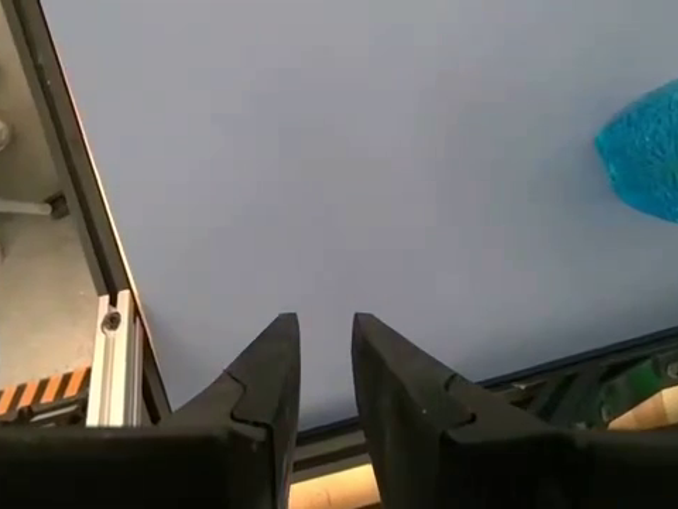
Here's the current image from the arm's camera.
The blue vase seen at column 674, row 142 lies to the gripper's right.
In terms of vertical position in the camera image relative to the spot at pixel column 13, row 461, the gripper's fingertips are further up.
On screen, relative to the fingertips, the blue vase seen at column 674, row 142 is higher.
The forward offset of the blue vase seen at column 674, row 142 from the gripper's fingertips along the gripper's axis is 4 inches.
